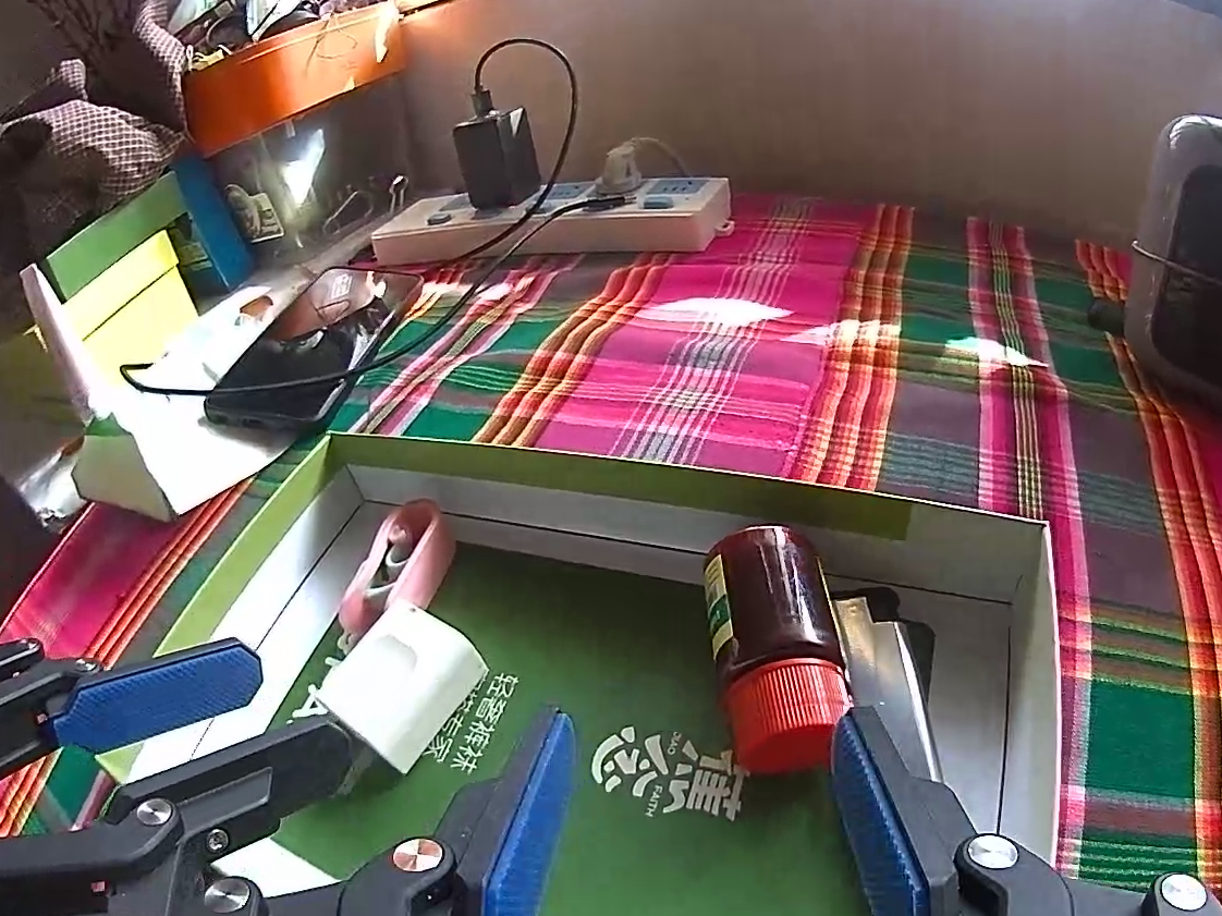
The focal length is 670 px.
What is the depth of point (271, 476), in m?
0.267
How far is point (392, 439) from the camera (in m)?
0.211
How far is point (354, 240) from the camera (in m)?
0.498
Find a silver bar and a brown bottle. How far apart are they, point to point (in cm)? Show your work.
Silver bar: at (893, 670), depth ≈ 16.3 cm
Brown bottle: at (773, 632), depth ≈ 15.1 cm
Offset in the image plane ≈ 3.4 cm
Depth offset = 16.3 - 15.1 = 1.2 cm
Total distance = √(offset in the image plane² + depth offset²) = √(3.4² + 1.2²) = 3.6 cm
